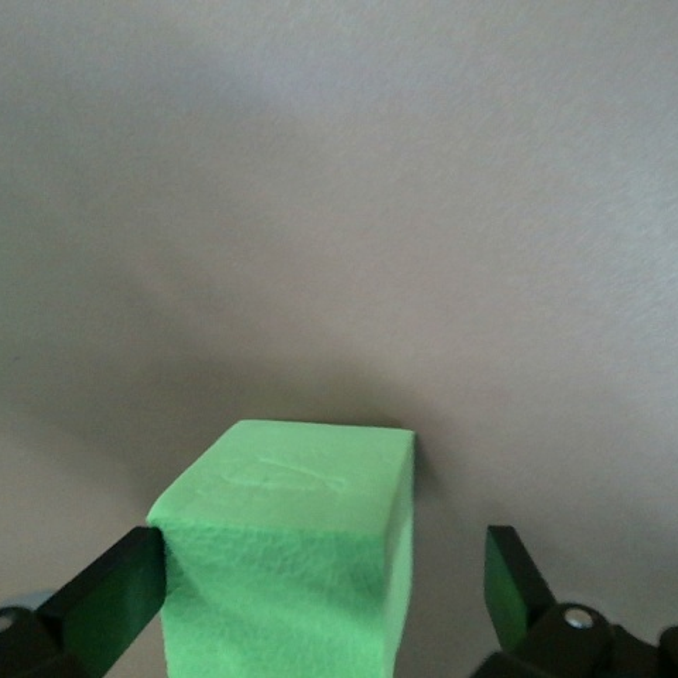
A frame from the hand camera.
In the wrist view, how should the gripper be shifted to sit in line with the bright green foam cube? Answer in a sentence. Lining up the fingers on the bright green foam cube means moving them 0.8 centimeters left and 2.1 centimeters up.
the depth at the bright green foam cube? Answer in a sentence. Seen from the camera, the bright green foam cube lies at a depth of 13.2 centimeters.
